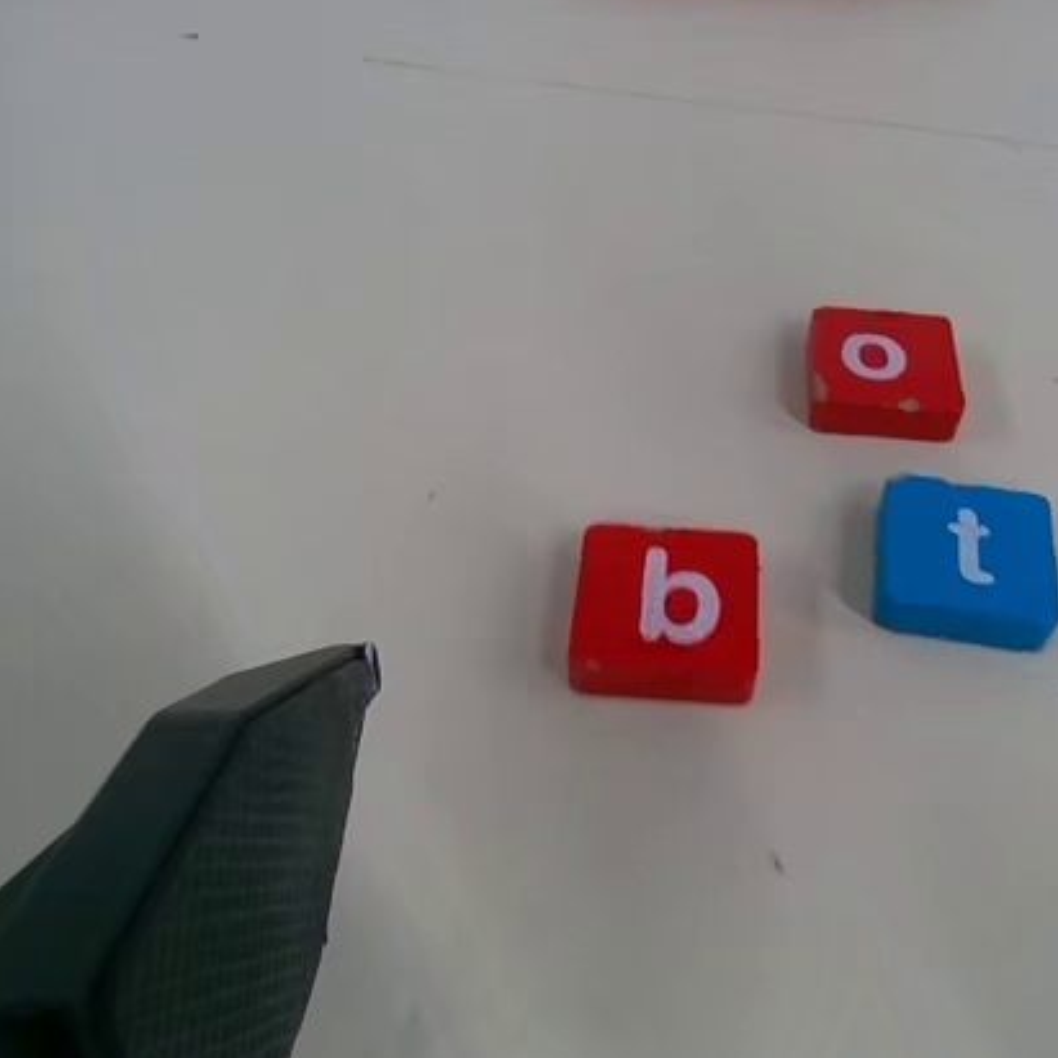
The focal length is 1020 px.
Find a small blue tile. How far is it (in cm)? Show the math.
Location: (964, 552)
Endpoints: (876, 549), (1057, 576)
Size in pixels = √((1057 − 876)² + (576 − 549)²) = 183 px
Real size ≈ 3.2 cm
Depth = focal length × real size ÷ size in pixels = 1020 × 3.2 ÷ 183 = 17.8 cm
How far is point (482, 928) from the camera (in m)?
0.155
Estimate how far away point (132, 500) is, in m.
0.197
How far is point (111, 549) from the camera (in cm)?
19.0
